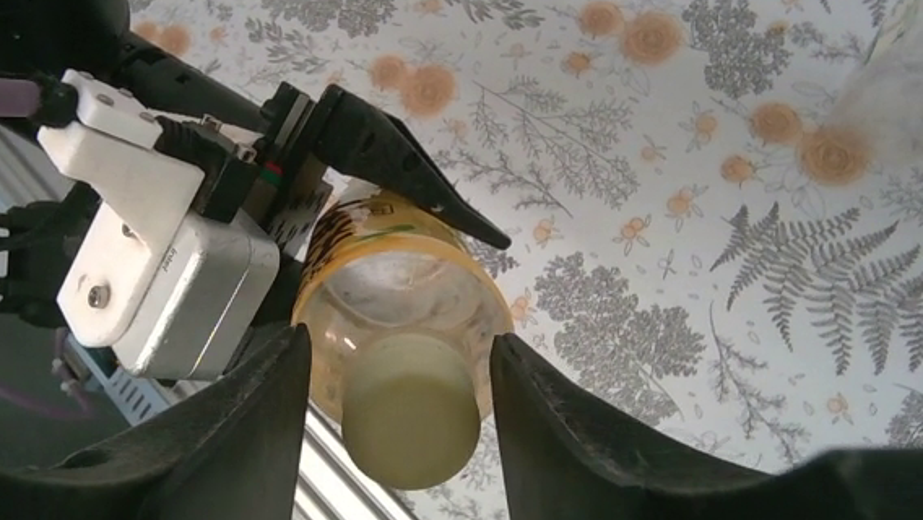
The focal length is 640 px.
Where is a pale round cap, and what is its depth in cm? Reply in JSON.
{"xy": [411, 416], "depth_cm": 13.7}
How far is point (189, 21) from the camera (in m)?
0.63
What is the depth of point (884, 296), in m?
0.39
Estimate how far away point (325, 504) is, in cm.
49.1
